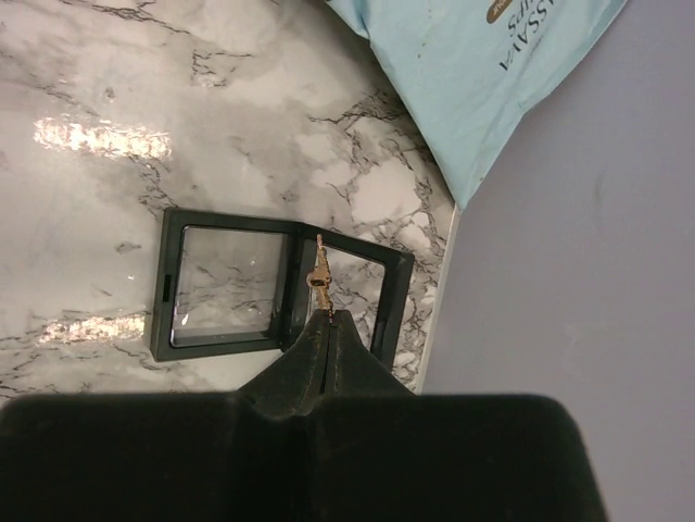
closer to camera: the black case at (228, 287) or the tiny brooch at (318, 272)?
tiny brooch
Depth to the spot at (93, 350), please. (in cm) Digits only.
18.2
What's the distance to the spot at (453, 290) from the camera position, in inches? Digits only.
14.8
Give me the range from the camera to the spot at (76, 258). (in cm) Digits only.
17.0
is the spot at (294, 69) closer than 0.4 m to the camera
Yes.
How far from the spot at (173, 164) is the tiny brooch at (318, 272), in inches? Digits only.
3.3
